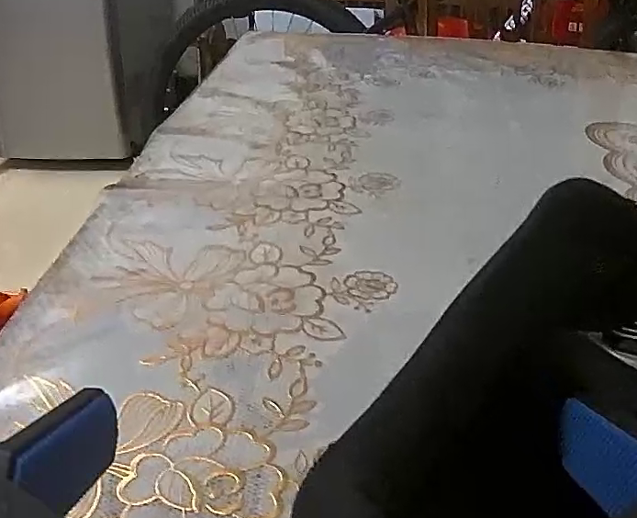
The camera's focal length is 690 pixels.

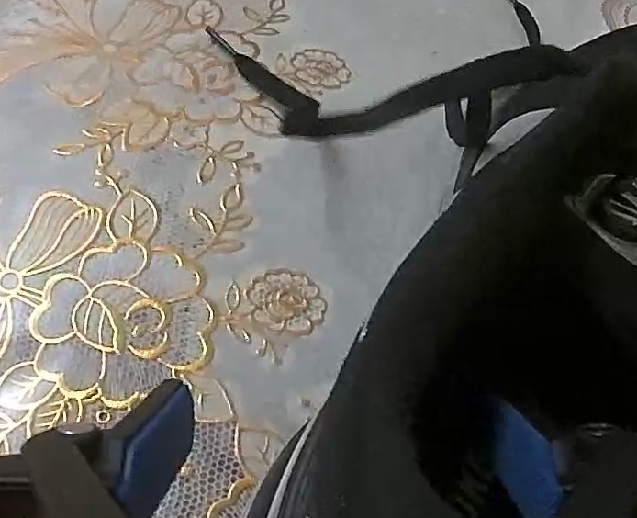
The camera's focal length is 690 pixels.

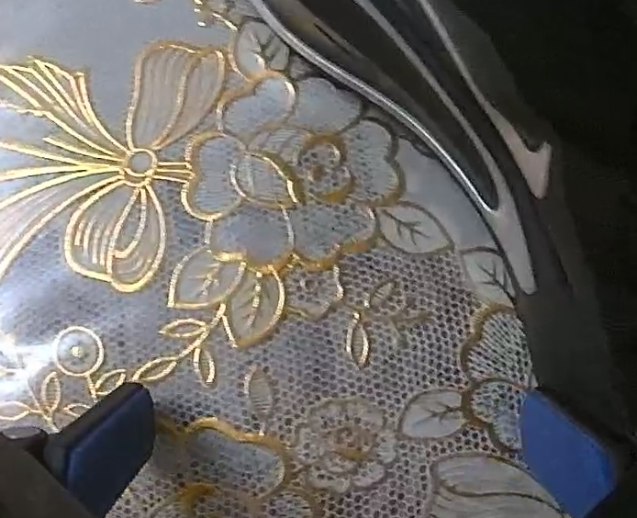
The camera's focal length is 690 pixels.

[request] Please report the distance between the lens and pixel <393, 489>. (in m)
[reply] 0.164 meters
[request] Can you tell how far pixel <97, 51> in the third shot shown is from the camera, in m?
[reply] 0.194 meters
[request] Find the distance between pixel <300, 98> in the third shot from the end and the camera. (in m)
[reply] 0.575 meters
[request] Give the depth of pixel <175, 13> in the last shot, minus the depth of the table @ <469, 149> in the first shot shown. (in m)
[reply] -0.279 meters
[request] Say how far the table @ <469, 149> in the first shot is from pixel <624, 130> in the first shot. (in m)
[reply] 0.149 meters
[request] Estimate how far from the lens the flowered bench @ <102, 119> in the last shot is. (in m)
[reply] 0.188 meters
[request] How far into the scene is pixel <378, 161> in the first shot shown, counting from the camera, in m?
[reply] 0.464 meters
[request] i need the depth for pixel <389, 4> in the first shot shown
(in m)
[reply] 2.166 meters
